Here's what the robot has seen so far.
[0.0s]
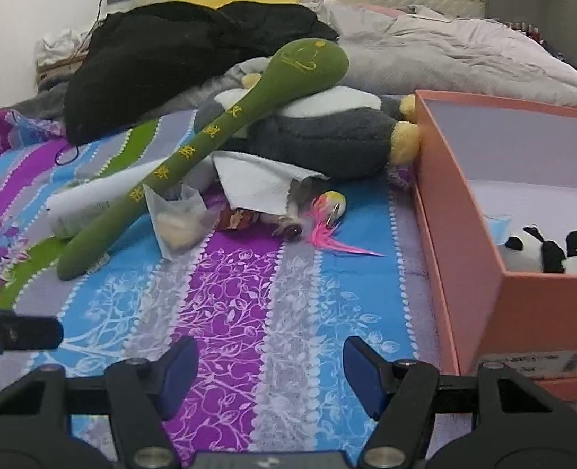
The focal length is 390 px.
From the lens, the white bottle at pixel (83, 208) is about 42.1 centimetres away.
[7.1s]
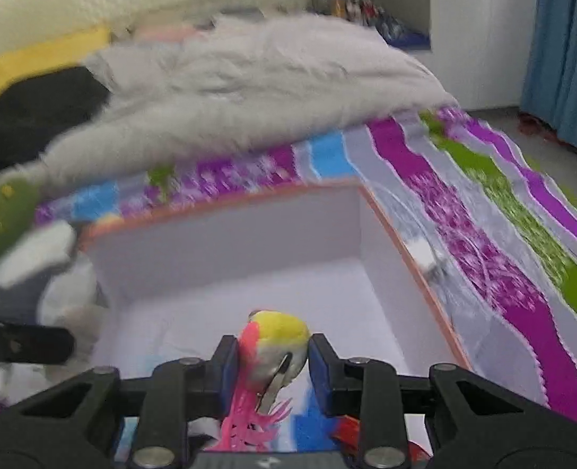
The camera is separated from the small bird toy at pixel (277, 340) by 14.3 centimetres.
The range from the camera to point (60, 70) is 85.2 centimetres.
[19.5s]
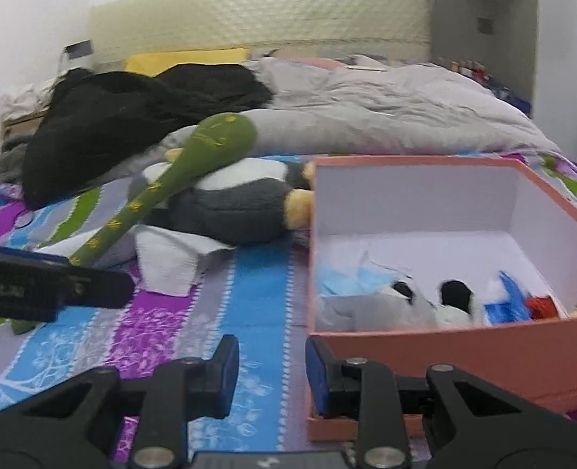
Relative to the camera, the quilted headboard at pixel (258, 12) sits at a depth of 177.0 centimetres.
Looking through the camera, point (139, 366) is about 36.1 centimetres away.
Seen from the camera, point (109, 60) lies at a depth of 183.1 centimetres.
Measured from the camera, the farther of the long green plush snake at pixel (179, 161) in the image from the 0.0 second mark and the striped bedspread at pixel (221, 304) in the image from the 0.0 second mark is the long green plush snake.
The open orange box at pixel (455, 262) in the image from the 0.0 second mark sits 25.6 centimetres from the camera.
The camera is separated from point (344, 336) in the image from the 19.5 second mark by 22.6 centimetres.
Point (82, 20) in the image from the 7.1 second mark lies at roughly 145.1 centimetres from the camera.
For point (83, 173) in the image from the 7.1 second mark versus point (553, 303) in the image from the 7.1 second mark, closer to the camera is point (553, 303) in the image from the 7.1 second mark.
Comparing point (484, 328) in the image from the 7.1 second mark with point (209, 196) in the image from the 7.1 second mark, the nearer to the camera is point (484, 328) in the image from the 7.1 second mark.
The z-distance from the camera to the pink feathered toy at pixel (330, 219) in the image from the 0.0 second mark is 41.7 centimetres.
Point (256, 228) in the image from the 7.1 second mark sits 42.9 centimetres from the camera.
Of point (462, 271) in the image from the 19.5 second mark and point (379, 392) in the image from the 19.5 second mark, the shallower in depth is point (379, 392) in the image from the 19.5 second mark.
